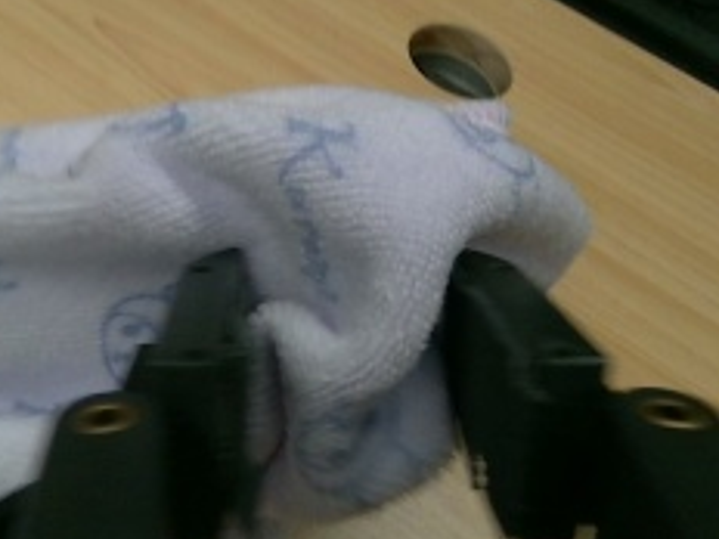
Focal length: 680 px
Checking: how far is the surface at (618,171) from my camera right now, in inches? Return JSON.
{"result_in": 11.7}
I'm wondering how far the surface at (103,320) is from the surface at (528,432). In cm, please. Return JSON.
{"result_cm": 8.1}
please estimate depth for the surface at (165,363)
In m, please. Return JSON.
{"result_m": 0.070}
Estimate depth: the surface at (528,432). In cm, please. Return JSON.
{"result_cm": 7.3}
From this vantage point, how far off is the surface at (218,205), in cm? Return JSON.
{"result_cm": 10.1}
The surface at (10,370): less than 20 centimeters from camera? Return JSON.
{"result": true}
